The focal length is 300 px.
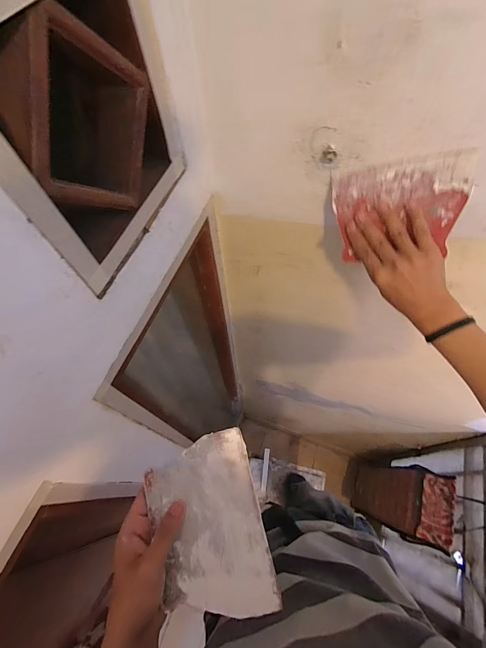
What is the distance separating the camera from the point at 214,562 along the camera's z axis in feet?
1.047

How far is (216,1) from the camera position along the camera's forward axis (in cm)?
33.4

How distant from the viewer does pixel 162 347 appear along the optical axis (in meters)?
0.906

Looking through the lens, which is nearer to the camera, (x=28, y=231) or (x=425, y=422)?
(x=28, y=231)

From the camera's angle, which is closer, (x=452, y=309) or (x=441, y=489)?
(x=452, y=309)

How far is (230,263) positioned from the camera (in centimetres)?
74.6

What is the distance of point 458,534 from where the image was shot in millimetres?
1059

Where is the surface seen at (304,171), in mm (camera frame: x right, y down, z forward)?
(96, -237, 469)

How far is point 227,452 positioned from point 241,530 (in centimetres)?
7.9

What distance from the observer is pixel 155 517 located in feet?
1.135

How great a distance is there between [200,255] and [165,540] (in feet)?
1.681

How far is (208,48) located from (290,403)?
189.9 centimetres

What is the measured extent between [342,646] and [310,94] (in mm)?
571

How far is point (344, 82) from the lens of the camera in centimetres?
35.3

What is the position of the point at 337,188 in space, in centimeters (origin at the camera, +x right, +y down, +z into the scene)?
(14.3, -20.7, 45.9)

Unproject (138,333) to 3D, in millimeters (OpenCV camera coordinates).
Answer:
(-157, 14, 451)

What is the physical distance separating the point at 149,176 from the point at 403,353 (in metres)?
1.157

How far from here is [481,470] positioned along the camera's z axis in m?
1.012

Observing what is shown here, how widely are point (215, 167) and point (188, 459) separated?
0.453 metres

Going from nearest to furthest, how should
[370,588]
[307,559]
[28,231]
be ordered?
[28,231]
[370,588]
[307,559]

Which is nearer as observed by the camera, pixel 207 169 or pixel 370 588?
pixel 370 588

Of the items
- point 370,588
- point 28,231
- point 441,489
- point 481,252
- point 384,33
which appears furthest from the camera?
point 441,489

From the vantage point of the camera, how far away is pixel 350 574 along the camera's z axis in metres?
0.401
